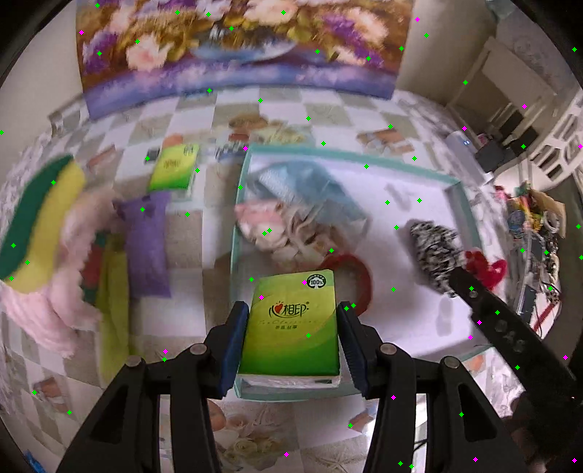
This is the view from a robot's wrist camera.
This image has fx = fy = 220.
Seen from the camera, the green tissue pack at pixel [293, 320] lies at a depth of 0.11 meters.
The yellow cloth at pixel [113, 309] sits 0.15 meters from the camera.
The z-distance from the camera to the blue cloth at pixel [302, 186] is 0.19 meters.
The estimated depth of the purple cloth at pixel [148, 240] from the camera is 0.17 meters.
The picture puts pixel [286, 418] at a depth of 0.16 meters.
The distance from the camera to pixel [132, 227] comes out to 0.17 meters.
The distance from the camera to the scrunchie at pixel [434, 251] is 0.20 meters.
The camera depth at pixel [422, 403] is 0.17 meters.
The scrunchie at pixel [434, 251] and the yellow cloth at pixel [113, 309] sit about 0.31 meters from each other.
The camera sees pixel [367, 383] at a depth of 0.06 meters.
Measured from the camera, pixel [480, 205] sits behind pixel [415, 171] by 0.04 meters.
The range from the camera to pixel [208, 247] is 0.20 meters.
